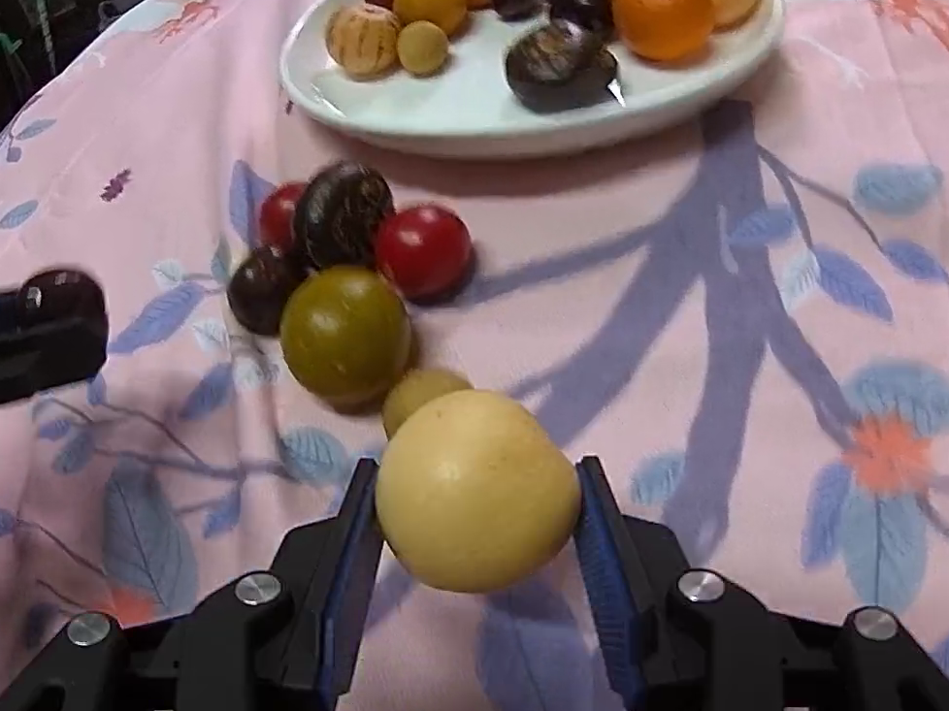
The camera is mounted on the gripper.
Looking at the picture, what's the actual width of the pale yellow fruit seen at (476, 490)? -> From the image, the width of the pale yellow fruit seen at (476, 490) is estimated at 3.7cm.
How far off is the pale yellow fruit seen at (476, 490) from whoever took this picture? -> In camera coordinates, the pale yellow fruit seen at (476, 490) has a depth of 9.7cm.
